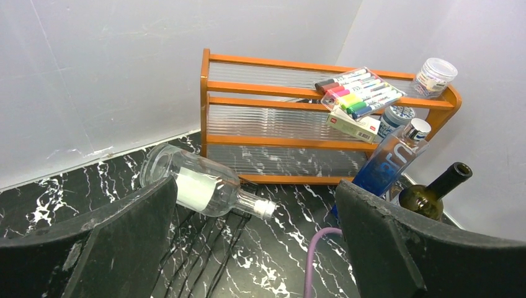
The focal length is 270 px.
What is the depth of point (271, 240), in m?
0.592
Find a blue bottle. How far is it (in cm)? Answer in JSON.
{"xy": [404, 144], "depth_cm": 44.6}
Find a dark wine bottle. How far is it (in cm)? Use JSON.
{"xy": [419, 198], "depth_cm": 46.9}
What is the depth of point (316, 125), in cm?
62.3
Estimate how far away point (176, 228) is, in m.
0.572
